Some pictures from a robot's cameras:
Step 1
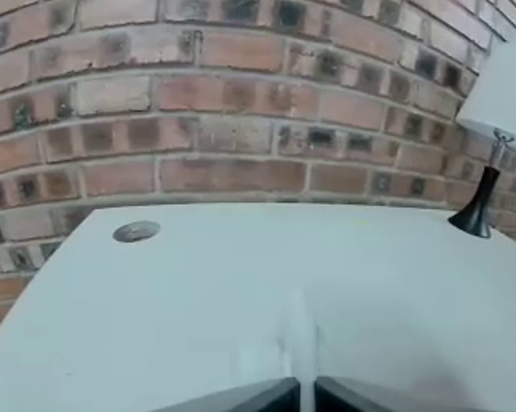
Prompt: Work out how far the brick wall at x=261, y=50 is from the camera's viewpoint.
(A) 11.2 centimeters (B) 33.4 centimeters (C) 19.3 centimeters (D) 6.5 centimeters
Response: B

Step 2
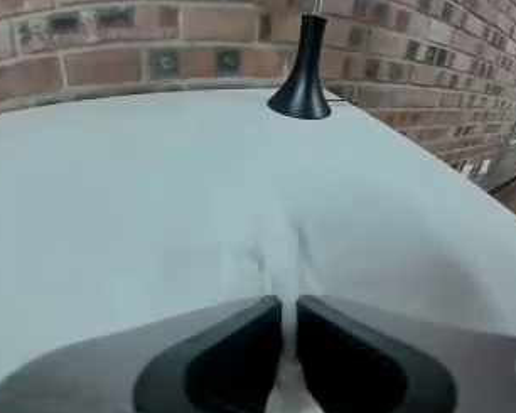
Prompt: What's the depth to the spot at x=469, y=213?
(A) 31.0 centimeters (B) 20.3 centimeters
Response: B

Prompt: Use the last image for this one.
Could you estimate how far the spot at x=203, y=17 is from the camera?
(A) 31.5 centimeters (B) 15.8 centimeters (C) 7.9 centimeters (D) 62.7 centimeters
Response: A

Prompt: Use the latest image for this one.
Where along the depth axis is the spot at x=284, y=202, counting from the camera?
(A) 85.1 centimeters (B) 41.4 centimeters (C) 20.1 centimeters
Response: C

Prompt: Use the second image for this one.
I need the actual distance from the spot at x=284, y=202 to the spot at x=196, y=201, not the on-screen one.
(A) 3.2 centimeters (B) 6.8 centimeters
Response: B

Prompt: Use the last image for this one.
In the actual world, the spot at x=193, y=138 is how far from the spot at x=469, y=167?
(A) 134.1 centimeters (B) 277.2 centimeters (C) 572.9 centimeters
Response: A

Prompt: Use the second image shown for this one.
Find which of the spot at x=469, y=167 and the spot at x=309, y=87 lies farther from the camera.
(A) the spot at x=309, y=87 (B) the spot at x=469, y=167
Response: B

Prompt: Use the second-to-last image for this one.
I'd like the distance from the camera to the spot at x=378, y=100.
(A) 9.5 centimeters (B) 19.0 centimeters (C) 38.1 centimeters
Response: C

